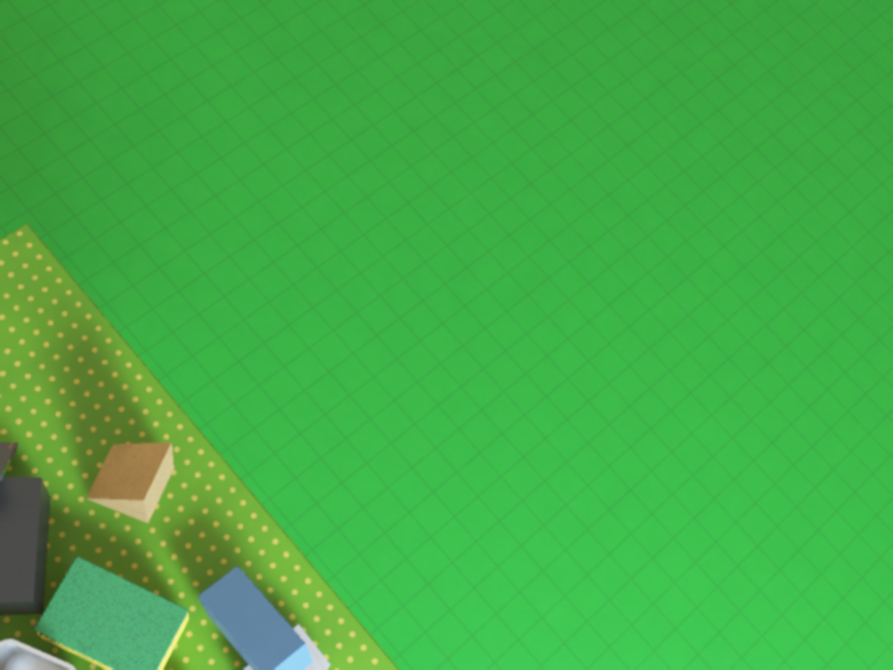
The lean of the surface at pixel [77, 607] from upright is 90 deg.
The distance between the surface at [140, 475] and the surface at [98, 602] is 105 mm.
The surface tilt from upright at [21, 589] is 90 deg.
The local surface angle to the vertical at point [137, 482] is 35 deg.
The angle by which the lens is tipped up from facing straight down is 24 deg.
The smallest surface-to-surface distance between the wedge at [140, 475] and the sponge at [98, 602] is 52 mm.
